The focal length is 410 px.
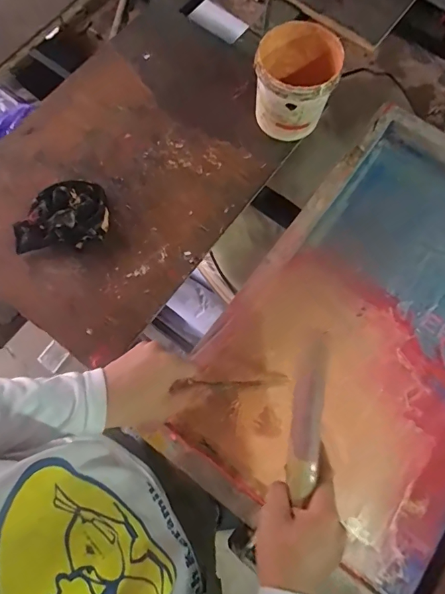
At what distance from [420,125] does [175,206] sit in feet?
1.44

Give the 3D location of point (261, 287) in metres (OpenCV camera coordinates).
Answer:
(0.056, -0.013, 0.596)

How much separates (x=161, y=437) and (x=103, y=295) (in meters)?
0.23

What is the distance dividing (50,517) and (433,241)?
0.64 m

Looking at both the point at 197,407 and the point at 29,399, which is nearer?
the point at 29,399

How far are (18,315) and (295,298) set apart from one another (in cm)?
42.3

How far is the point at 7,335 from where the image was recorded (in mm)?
636

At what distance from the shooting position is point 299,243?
0.62 m

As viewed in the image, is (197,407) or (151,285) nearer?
(197,407)

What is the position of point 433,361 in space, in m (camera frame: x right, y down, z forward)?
(0.311, 0.095, 0.603)

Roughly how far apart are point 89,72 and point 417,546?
0.91 m

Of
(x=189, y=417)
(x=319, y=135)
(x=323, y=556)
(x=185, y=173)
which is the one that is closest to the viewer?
(x=323, y=556)

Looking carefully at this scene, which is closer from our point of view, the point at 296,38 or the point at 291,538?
the point at 291,538

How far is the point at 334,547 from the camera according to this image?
0.37 meters

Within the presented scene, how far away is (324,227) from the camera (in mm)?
663

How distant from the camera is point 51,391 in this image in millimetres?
394

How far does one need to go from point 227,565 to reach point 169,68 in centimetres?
97.2

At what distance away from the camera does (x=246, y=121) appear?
0.72 metres

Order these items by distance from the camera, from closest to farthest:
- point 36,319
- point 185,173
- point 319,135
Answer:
point 36,319 → point 185,173 → point 319,135

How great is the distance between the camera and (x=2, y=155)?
2.242 feet

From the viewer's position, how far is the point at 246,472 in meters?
0.55

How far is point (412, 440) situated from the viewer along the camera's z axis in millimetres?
569

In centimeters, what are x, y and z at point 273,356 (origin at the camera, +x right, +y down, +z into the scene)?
(7.2, 8.5, 58.8)
